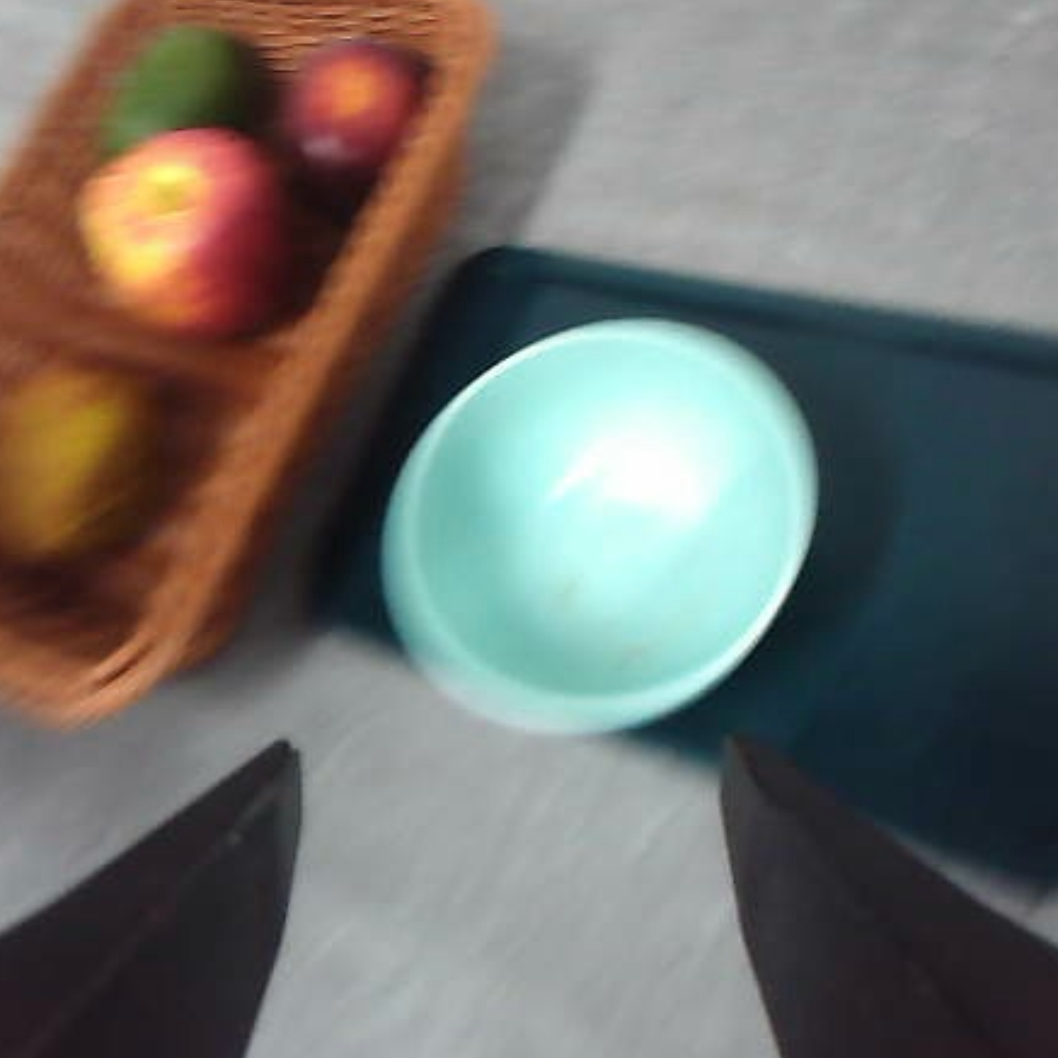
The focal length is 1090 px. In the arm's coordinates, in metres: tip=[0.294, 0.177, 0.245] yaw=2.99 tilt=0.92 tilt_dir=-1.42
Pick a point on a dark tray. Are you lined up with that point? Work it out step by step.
Dark tray: pixel (962, 667)
Going straight down, the gripper lands at: (789, 972)
Offset right in the picture ~ 0.058 m
Offset up in the picture ~ 0.081 m
Picture right, in the arm's axes = (cos(yaw), sin(yaw)) = (cos(2.99), sin(2.99)) = (-0.989, 0.151)
Picture up, in the arm's axes = (-sin(yaw), cos(yaw)) = (-0.151, -0.989)
Move = offset right * picture right + offset up * picture up = 0.058 * (-0.989, 0.151) + 0.081 * (-0.151, -0.989) = (-0.070, -0.071) m
Goal = tip + move = (0.294, 0.177) + (-0.070, -0.071) = (0.224, 0.106) m
Length of the move = sqrt((-0.070)**2 + (-0.071)**2) = 0.100 m
Lined up (within 0.02 m)? 0.100 >= 0.02, so no
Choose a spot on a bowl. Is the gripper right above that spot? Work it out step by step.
Bowl: pixel (601, 509)
Going straight down, the gripper lands at: (789, 972)
Offset right in the picture ~ -0.044 m
Offset up in the picture ~ 0.144 m
Picture right, in the arm's axes = (cos(yaw), sin(yaw)) = (cos(2.99), sin(2.99)) = (-0.989, 0.151)
Picture up, in the arm's axes = (-sin(yaw), cos(yaw)) = (-0.151, -0.989)
Move = offset right * picture right + offset up * picture up = -0.044 * (-0.989, 0.151) + 0.144 * (-0.151, -0.989) = (0.022, -0.149) m
Goal = tip + move = (0.294, 0.177) + (0.022, -0.149) = (0.316, 0.028) m
Length of the move = sqrt(0.022**2 + (-0.149)**2) = 0.151 m
Lined up (within 0.02 m)? 0.151 >= 0.02, so no
